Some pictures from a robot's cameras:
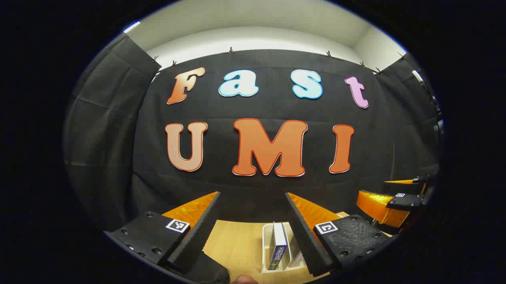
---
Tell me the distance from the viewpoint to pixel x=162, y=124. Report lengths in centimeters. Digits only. 70.6
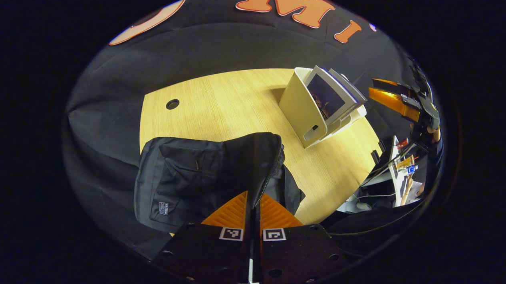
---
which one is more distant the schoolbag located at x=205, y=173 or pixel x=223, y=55 pixel x=223, y=55
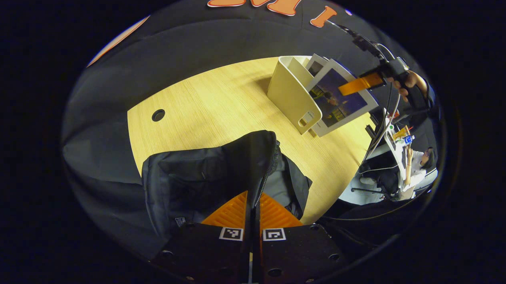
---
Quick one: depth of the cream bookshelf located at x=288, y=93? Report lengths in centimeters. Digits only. 35.9
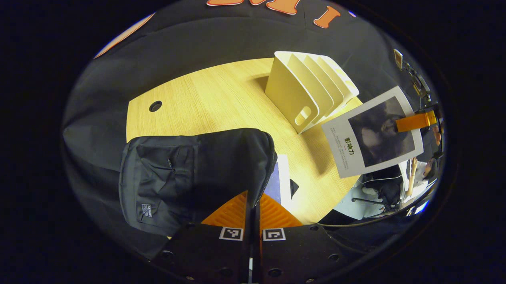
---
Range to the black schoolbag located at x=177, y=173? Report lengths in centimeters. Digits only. 24.8
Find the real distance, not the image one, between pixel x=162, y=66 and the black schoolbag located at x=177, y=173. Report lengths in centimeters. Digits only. 44.2
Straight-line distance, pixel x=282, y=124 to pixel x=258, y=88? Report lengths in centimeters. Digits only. 18.6
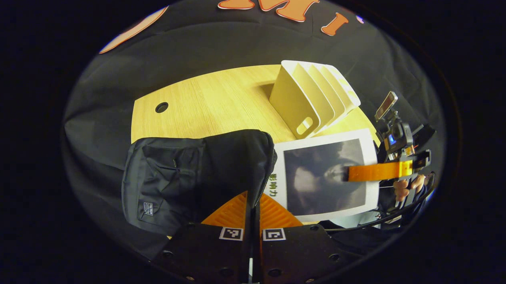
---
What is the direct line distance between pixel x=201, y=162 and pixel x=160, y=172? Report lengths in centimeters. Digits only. 11.7
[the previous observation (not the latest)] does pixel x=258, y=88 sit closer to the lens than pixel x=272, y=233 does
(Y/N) N
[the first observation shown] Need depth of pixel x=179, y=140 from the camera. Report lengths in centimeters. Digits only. 68.0
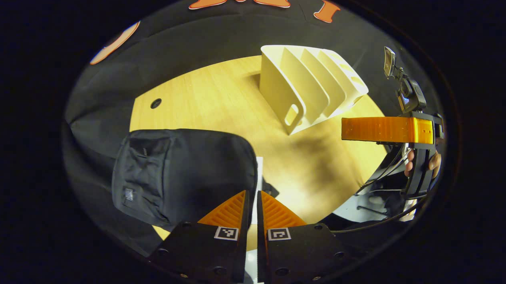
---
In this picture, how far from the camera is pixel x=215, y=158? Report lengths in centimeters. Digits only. 29.1
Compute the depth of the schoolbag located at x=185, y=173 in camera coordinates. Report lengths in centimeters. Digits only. 27.0
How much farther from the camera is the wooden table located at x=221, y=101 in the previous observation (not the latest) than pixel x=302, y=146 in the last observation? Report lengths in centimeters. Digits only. 7.4
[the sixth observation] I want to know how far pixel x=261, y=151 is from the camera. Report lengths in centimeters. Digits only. 33.5
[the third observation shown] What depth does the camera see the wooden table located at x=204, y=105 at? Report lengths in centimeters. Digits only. 40.5
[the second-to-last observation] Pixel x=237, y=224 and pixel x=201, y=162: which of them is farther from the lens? pixel x=201, y=162
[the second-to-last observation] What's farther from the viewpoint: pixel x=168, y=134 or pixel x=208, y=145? pixel x=168, y=134
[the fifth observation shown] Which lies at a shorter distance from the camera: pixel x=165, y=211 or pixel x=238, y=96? pixel x=165, y=211
